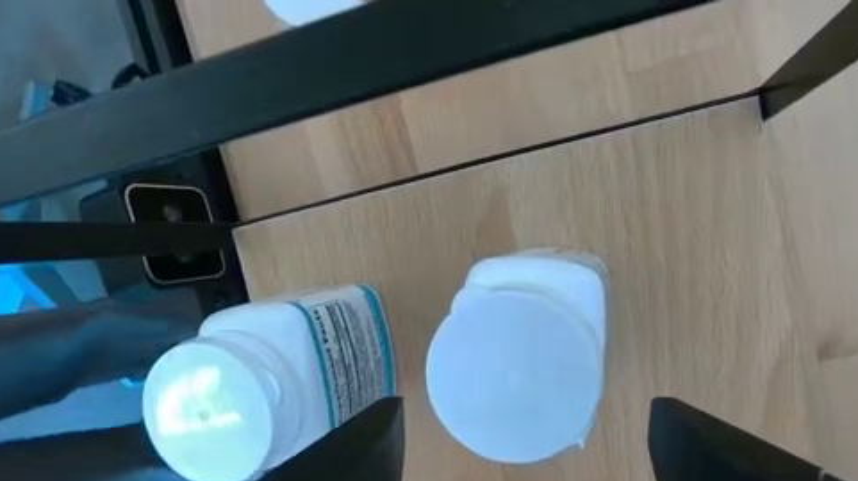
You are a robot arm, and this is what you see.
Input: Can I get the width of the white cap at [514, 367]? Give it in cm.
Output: 3.8 centimetres
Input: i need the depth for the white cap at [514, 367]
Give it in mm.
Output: 125 millimetres
